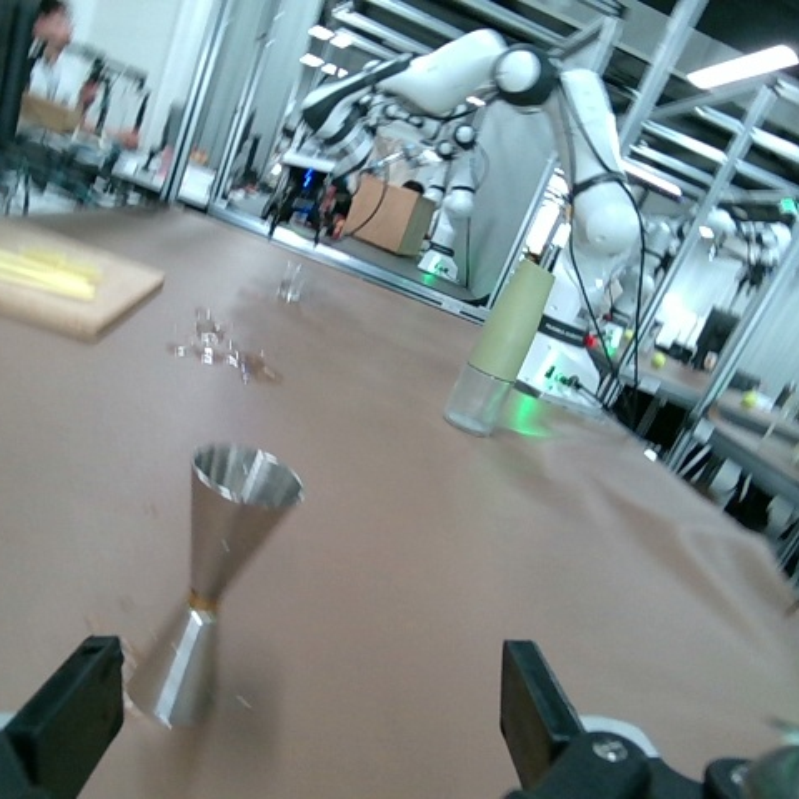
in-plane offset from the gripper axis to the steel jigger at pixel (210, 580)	5.1 centimeters left, then 2.1 centimeters down.
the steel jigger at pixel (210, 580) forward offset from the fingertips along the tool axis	10.8 centimeters.
